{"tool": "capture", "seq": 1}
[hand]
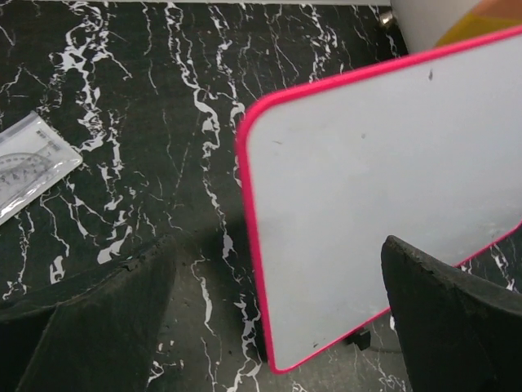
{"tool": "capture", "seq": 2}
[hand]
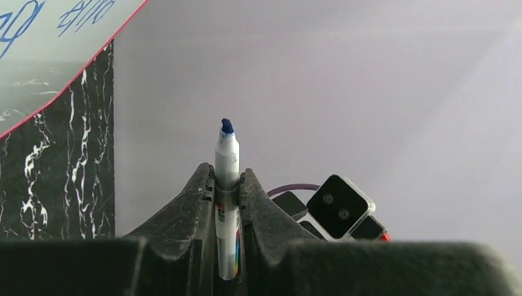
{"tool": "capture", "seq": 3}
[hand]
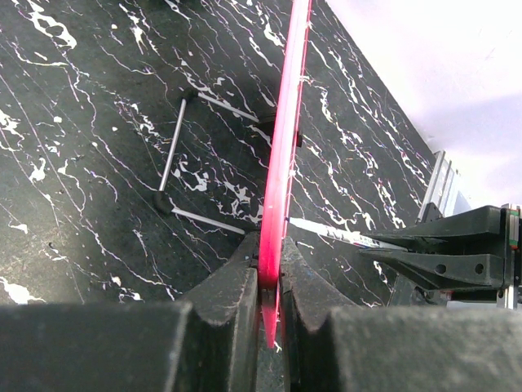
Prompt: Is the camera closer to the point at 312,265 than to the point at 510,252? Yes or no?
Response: no

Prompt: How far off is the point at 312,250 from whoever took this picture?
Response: roughly 456 millimeters

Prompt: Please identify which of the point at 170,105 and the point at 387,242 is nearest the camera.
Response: the point at 387,242

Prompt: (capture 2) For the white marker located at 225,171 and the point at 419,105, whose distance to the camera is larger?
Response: the point at 419,105

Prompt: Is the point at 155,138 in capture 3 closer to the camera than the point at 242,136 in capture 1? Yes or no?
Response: no

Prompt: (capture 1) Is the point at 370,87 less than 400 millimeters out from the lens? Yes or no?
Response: yes

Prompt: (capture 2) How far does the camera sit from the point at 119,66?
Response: roughly 708 millimeters

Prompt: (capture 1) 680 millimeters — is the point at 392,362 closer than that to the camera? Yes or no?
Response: yes

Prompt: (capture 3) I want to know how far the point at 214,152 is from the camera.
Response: roughly 411 millimeters

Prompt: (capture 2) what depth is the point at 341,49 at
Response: roughly 700 millimeters

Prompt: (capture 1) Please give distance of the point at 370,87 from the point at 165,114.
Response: roughly 310 millimeters

